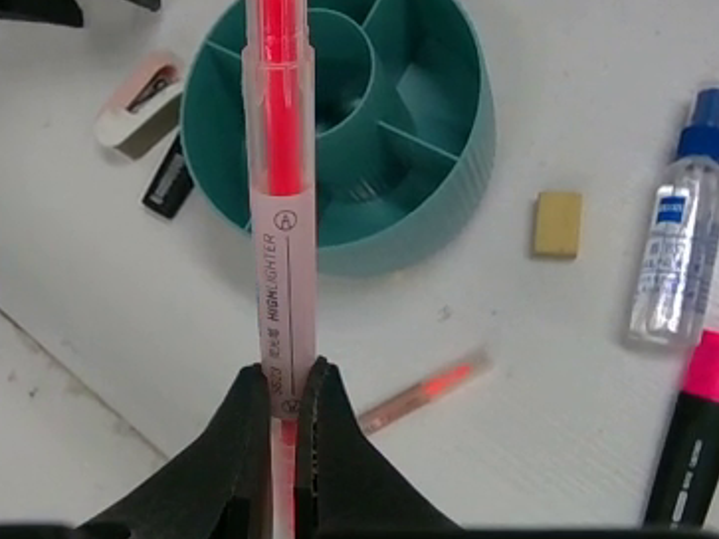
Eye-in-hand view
Query: Could you estimate how far the pinkish-orange pen near (274, 98) is from the camera?
Result: 10.5 centimeters.
Query: Depth check: is the spot at (50, 506) in front of the central cup near (357, 54) from the camera's point of view? (Y/N)
Result: N.
Query: What is the distance between the camera and the spot at (387, 145)?
Result: 37.4 centimeters.
Query: What depth does the camera see the spot at (525, 379) at?
Result: 40.8 centimeters.
Query: In the actual world, the central cup near (357, 54) is how far from the pinkish-orange pen near (274, 98)?
Result: 26.7 centimeters.
Query: distance from camera to the spot at (12, 169)?
Result: 52.2 centimeters.
Query: Which is nearer to us in this shot, the spot at (16, 211) or the spot at (549, 306)?
Result: The spot at (549, 306).
Query: Any idea how far the spot at (14, 454) is from the spot at (387, 145)?
Result: 30.5 centimeters.
